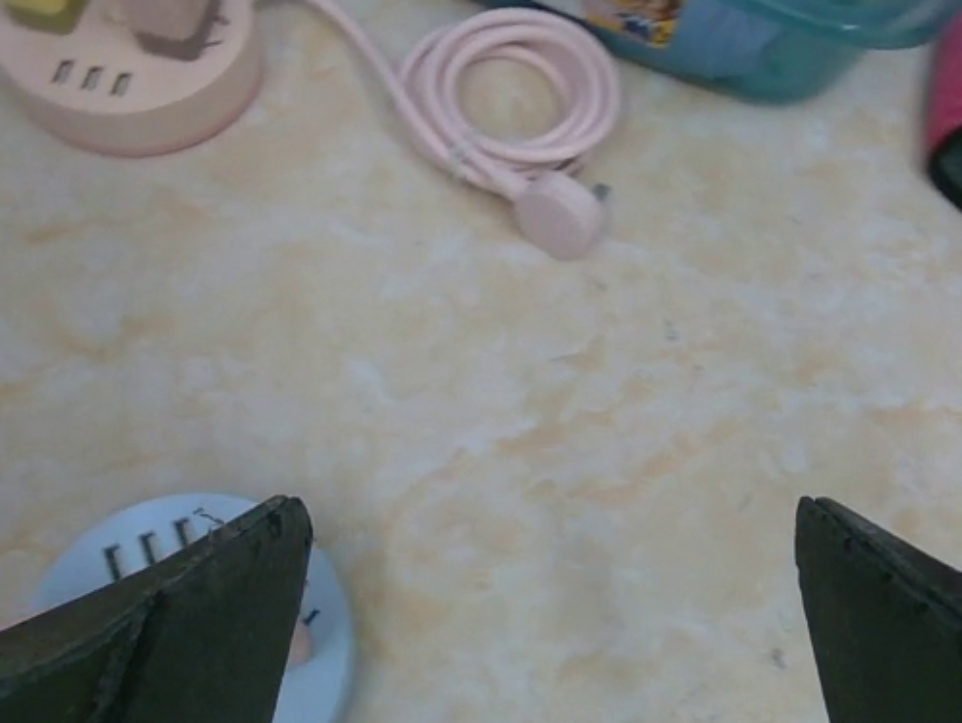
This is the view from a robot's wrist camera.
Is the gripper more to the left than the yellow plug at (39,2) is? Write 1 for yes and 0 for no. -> 0
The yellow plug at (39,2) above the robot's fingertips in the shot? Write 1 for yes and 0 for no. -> 1.
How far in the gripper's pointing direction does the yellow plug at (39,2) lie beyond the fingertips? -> 256 millimeters.
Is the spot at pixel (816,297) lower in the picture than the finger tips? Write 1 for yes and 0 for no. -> 0.
